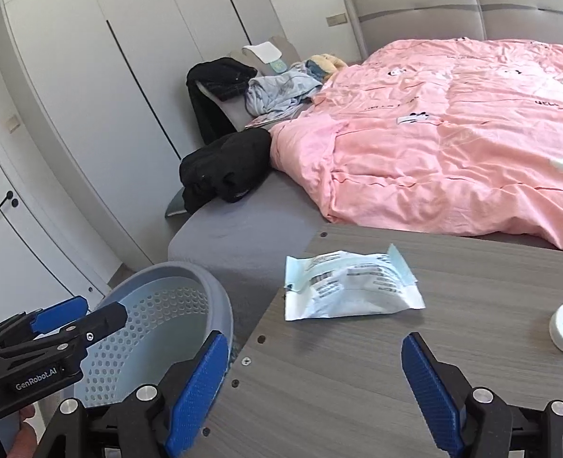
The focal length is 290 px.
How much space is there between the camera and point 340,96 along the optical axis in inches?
43.55

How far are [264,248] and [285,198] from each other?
15.8 cm

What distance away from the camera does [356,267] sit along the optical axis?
8.45 inches

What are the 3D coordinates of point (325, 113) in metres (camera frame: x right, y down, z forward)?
(0.156, -0.444, 1.049)

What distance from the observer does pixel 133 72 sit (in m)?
1.264

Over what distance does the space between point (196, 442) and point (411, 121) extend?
73.7cm

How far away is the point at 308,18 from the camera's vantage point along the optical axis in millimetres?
2012

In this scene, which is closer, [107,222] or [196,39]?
[107,222]

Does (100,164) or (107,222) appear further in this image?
(107,222)

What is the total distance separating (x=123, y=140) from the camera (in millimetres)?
1292

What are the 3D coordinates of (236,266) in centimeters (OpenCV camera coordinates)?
(-9.3, 7.6, 59.4)

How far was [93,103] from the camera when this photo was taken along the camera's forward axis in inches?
44.07

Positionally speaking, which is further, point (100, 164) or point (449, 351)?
point (100, 164)

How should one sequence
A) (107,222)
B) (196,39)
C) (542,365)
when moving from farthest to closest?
(196,39), (107,222), (542,365)

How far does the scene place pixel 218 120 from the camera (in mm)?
1551

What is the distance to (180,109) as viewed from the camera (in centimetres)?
154.4

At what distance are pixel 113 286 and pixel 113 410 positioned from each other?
2.081 metres

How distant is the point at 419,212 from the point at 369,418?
365 millimetres

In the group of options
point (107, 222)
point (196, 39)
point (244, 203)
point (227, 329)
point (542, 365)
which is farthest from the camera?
point (196, 39)

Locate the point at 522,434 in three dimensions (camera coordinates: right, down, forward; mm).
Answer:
(66, 56, 44)

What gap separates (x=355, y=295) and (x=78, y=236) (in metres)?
1.950

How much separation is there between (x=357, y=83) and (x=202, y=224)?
3.062 feet

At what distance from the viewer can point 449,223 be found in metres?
0.398
